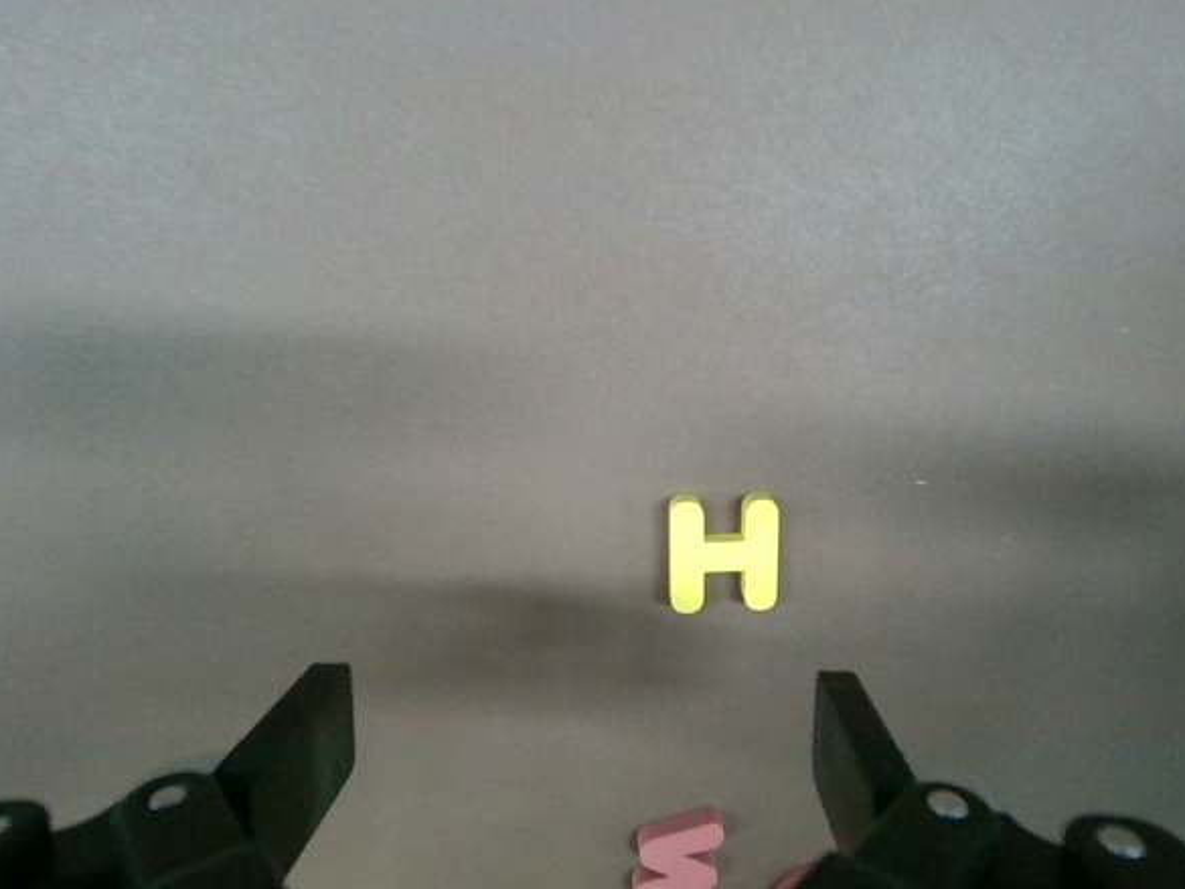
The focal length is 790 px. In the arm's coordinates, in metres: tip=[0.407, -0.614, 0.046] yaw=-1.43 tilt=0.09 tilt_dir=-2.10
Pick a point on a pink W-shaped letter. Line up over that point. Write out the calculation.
Pink W-shaped letter: at (675, 847)
Going straight down, the gripper lands at: (582, 606)
Offset right in the image: about 0.025 m
Offset up in the image: about -0.073 m
Image right, in the arm's axes = (cos(yaw), sin(yaw)) = (cos(-1.43), sin(-1.43)) = (0.140, -0.990)
Image up, in the arm's axes = (-sin(yaw), cos(yaw)) = (0.990, 0.140)
Move = offset right * image right + offset up * image up = 0.025 * (0.140, -0.990) + (-0.073) * (0.990, 0.140) = (-0.069, -0.035) m
Target = tip + move = (0.407, -0.614) + (-0.069, -0.035) = (0.338, -0.649) m
Length of the move = sqrt((-0.069)^2 + (-0.035)^2) = 0.077 m
Lined up before the move (within 0.02 m)? 0.077 >= 0.02, so no
